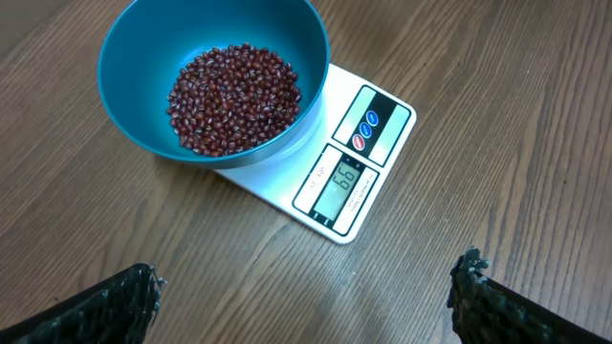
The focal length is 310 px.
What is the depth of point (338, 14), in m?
0.361
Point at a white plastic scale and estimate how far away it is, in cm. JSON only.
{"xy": [319, 180], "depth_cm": 27.7}
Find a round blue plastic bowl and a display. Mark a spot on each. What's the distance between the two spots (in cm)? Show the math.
Round blue plastic bowl: pixel (164, 30), depth ~ 26.5 cm
Display: pixel (342, 180), depth ~ 27.9 cm
Difference across the image ~ 20.2 cm
Depth difference = 27.9 - 26.5 = 1.4 cm
Distance = sqrt(difference across the image**2 + depth difference**2) = sqrt(20.2**2 + 1.4**2) = 20.2 cm
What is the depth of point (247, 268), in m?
0.274
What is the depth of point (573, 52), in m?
0.339
